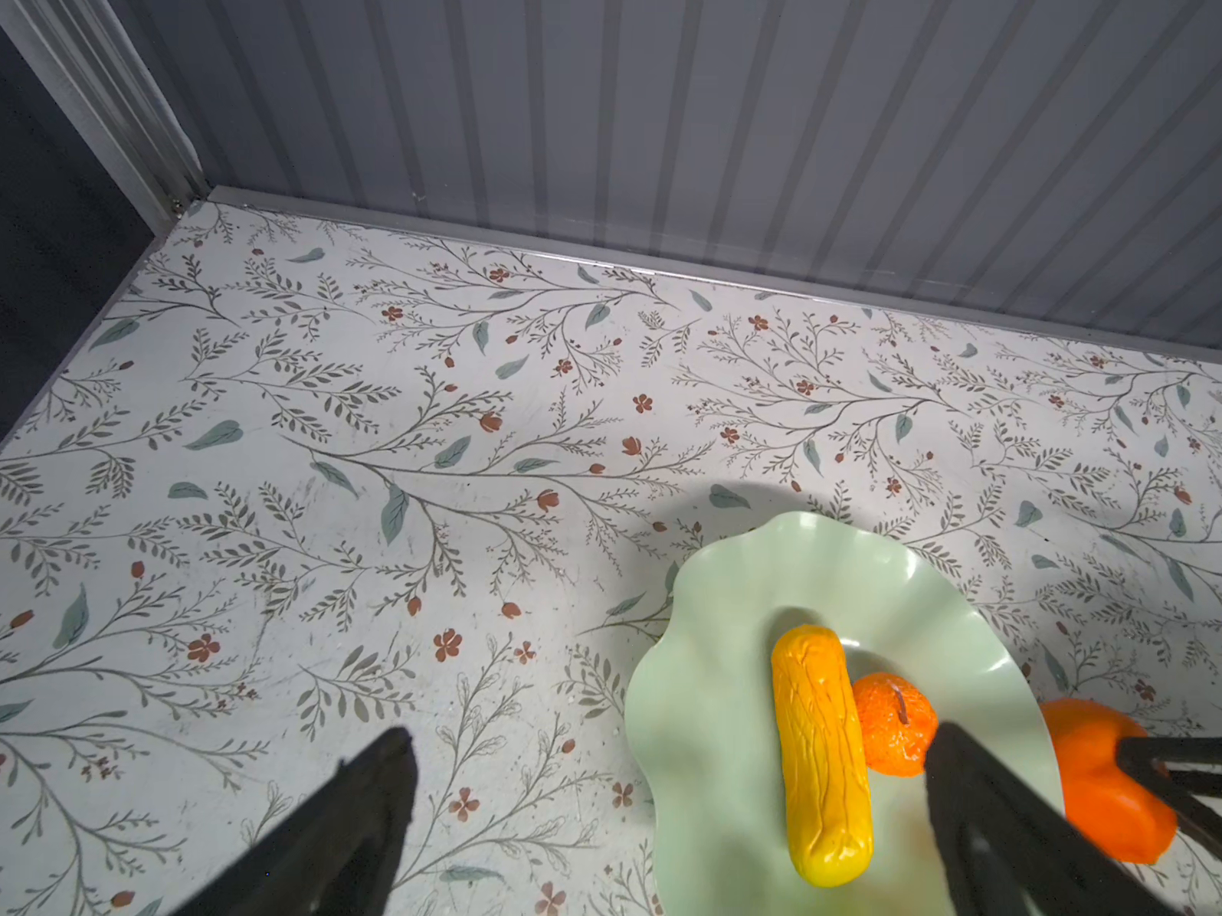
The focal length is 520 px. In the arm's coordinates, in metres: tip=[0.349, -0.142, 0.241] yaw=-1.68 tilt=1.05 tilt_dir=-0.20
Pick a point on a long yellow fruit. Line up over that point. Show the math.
Long yellow fruit: at (824, 770)
Going straight down, the gripper lands at: (597, 800)
Gap right in the picture ≈ 0.118 m
Gap up in the picture ≈ 0.011 m
Picture right, in the arm's axes = (cos(yaw), sin(yaw)) = (cos(-1.68), sin(-1.68)) = (-0.109, -0.994)
Picture up, in the arm's axes = (-sin(yaw), cos(yaw)) = (0.994, -0.109)
Move = gap right × picture right + gap up × picture up = 0.118 × (-0.109, -0.994) + 0.011 × (0.994, -0.109) = (-0.002, -0.118) m
Goal = tip + move = (0.349, -0.142) + (-0.002, -0.118) = (0.347, -0.260) m
Length of the move = √((-0.002)² + (-0.118)²) = 0.118 m
Already lined up (within 0.02 m)? 0.118 ≥ 0.02, so no
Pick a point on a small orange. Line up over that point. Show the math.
Small orange: at (896, 713)
Going straight down, the gripper lands at: (597, 800)
Gap right in the picture ≈ 0.162 m
Gap up in the picture ≈ 0.037 m
Picture right, in the arm's axes = (cos(yaw), sin(yaw)) = (cos(-1.68), sin(-1.68)) = (-0.109, -0.994)
Picture up, in the arm's axes = (-sin(yaw), cos(yaw)) = (0.994, -0.109)
Move = gap right × picture right + gap up × picture up = 0.162 × (-0.109, -0.994) + 0.037 × (0.994, -0.109) = (0.019, -0.165) m
Goal = tip + move = (0.349, -0.142) + (0.019, -0.165) = (0.368, -0.307) m
Length of the move = √(0.019² + (-0.165)²) = 0.166 m
Already lined up (within 0.02 m)? 0.166 ≥ 0.02, so no
